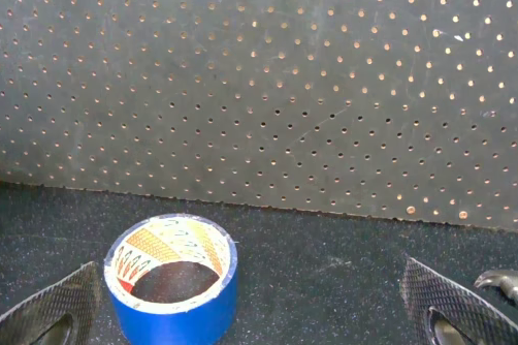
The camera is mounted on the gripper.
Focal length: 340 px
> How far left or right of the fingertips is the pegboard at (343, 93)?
From here, 3.1 in to the right.
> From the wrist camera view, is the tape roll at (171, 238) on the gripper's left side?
yep
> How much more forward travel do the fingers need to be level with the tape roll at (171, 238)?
I'd say 5.5 in.
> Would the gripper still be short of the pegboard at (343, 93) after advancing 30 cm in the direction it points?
nope
